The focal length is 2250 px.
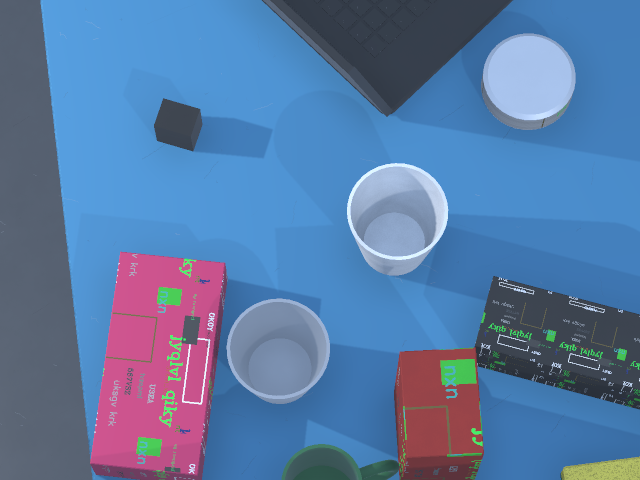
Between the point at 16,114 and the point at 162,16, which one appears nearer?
the point at 162,16

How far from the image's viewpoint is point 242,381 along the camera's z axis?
75.90 inches

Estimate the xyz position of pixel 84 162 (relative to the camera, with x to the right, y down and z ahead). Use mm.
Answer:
(-217, -71, 2069)

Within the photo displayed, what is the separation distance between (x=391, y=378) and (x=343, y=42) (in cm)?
32.1

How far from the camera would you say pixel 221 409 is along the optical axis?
78.86 inches

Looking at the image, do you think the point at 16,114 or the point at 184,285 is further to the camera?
the point at 16,114

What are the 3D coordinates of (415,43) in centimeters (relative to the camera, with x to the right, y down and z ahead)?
(8.9, -18.3, 209.0)

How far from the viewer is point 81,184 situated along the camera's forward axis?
2.063 metres

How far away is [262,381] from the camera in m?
2.006

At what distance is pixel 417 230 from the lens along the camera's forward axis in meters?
2.046

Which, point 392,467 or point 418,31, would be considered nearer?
point 392,467

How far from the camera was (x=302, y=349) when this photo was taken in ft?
6.609

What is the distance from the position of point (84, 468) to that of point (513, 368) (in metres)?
0.971

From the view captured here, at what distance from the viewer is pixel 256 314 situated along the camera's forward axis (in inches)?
77.12

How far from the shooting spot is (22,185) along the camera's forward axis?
2925mm

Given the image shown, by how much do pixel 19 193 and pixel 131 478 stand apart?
1.003 metres

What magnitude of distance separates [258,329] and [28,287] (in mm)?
955
